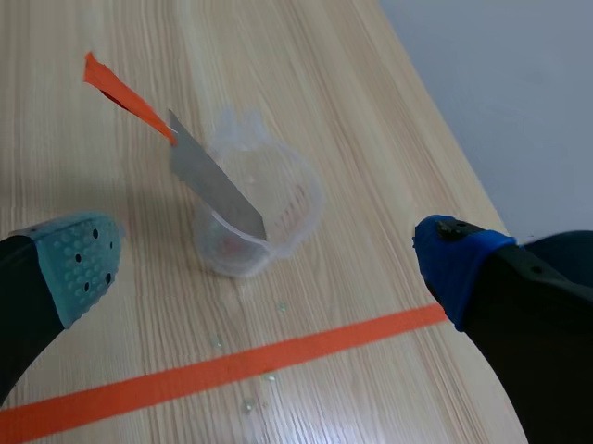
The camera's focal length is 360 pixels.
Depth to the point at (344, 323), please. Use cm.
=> roughly 33.5 centimeters
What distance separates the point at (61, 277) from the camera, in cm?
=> roughly 8.6 centimeters
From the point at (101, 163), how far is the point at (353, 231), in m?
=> roughly 0.252 meters
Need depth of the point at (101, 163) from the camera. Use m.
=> roughly 0.311 meters
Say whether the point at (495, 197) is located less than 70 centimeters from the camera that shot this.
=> no
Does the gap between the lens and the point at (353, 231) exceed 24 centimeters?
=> yes
